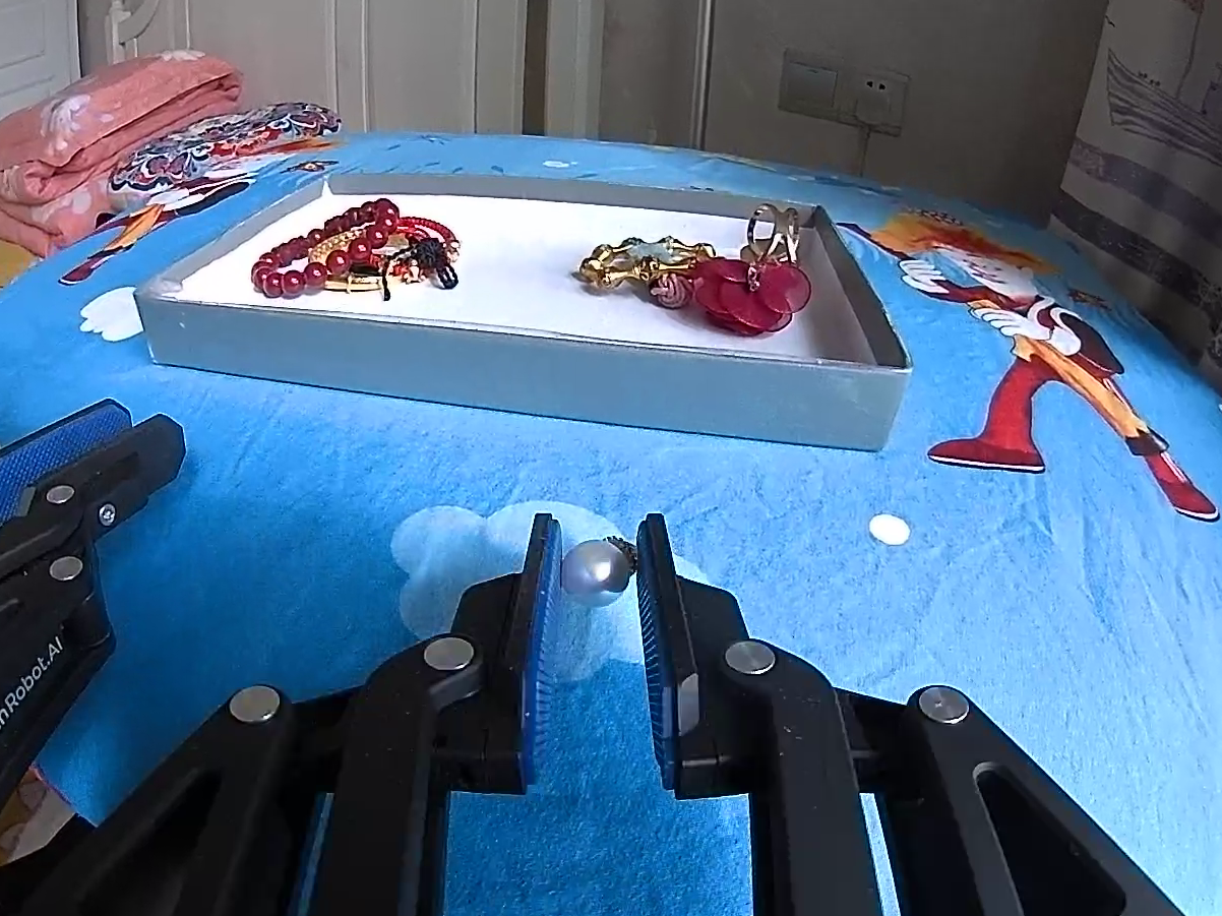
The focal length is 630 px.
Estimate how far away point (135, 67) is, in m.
0.91
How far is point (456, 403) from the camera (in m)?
0.21
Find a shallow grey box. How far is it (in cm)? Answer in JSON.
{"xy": [809, 402], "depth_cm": 18.8}
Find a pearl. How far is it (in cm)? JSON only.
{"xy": [595, 571], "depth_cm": 11.8}
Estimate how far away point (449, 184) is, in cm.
34.3
